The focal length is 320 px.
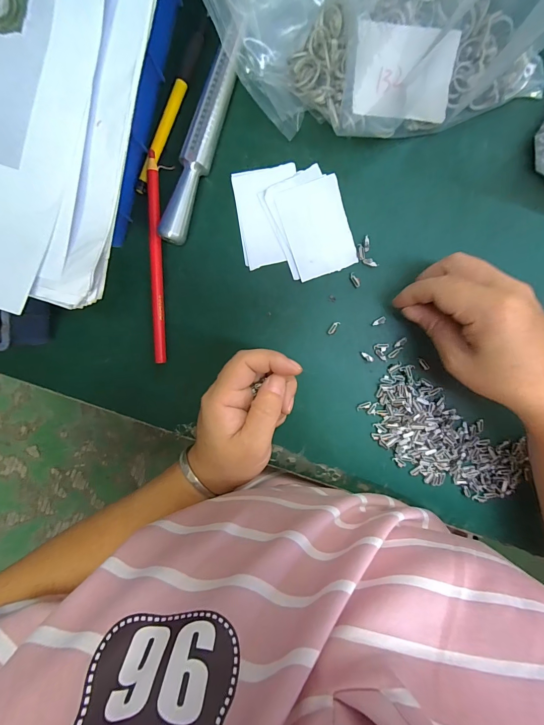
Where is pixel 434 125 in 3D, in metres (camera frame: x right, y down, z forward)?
(0.124, -0.182, 0.246)

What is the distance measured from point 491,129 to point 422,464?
283mm

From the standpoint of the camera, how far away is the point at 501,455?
28.3 cm

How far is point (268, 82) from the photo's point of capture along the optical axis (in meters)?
0.25

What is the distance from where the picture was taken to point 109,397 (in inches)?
11.46

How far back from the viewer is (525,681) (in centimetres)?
14.9

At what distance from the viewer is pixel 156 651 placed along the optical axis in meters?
0.13

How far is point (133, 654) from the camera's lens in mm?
128

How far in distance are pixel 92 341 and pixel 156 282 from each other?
0.258ft

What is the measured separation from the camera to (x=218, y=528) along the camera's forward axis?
180 millimetres

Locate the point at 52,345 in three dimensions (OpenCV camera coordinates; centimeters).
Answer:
(-19.3, -1.5, 28.3)

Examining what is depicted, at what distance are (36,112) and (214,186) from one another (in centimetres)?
12.4

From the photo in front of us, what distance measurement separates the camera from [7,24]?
167 millimetres

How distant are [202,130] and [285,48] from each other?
0.09 metres

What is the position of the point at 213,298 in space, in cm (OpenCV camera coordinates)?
(-5.0, -5.5, 27.8)

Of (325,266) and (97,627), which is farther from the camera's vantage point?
(325,266)

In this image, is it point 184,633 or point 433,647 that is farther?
point 433,647

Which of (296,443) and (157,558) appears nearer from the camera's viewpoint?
(157,558)

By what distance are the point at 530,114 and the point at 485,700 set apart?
0.38 m

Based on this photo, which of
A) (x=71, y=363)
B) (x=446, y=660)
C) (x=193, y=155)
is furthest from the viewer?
(x=71, y=363)

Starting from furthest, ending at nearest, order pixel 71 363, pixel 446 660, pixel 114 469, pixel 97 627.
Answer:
pixel 114 469, pixel 71 363, pixel 446 660, pixel 97 627

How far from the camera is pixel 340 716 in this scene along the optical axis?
0.12 metres

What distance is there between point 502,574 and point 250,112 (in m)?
0.37
